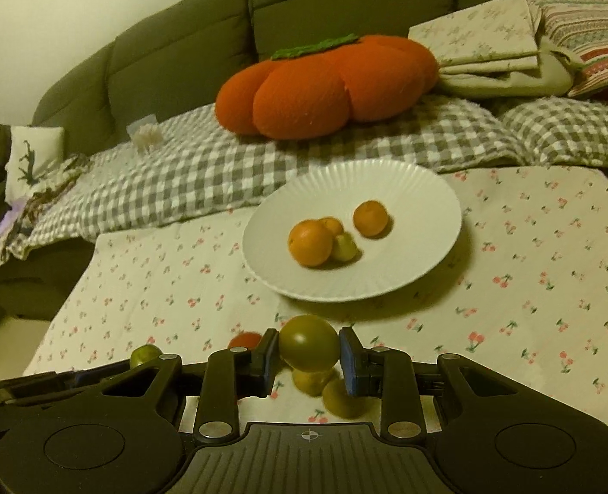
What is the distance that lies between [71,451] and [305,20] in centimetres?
95.9

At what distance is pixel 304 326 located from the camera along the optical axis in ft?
0.438

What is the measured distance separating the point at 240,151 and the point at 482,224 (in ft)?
1.111

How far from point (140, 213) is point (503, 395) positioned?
52.4 centimetres

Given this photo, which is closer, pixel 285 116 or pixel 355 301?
pixel 355 301

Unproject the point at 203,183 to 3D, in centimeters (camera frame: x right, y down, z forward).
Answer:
(-14.6, -9.3, 44.8)

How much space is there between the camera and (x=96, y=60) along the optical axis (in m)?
0.908

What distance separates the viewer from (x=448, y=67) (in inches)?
18.68

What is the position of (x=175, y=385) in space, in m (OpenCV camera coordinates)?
(-0.036, 0.038, 0.078)

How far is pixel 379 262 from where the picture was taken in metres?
0.284

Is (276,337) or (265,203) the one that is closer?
(276,337)

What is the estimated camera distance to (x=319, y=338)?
130 mm

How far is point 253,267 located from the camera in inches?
11.04

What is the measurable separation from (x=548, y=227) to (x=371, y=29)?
69.6 cm

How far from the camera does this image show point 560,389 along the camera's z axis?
0.152 meters

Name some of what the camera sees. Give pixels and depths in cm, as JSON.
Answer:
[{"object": "white ridged plate", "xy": [418, 201], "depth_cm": 31.2}, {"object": "small green fruit", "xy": [345, 247], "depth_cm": 29.3}, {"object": "round olive-green fruit", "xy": [309, 342], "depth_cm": 12.9}]

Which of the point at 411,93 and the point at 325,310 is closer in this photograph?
the point at 325,310

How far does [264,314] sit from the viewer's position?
28.2 centimetres
